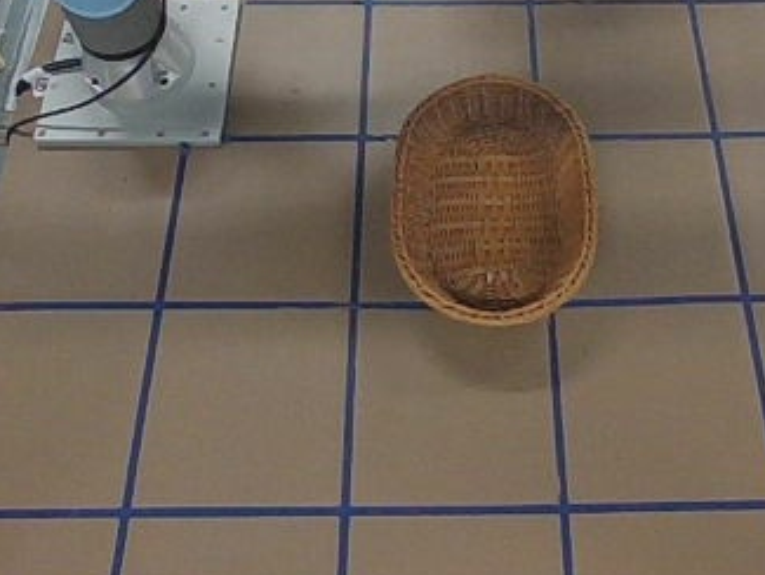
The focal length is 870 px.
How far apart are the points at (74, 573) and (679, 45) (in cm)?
100.9
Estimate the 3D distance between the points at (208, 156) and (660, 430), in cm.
67.0
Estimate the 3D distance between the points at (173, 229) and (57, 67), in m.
0.31
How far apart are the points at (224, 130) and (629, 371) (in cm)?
61.6
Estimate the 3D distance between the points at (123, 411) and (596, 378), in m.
0.55
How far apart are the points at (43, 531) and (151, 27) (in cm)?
60.3
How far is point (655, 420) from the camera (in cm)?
98.7
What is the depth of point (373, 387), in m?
1.01
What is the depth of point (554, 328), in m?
1.05
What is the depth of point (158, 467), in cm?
96.9
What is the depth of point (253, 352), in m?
1.03
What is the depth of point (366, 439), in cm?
98.3
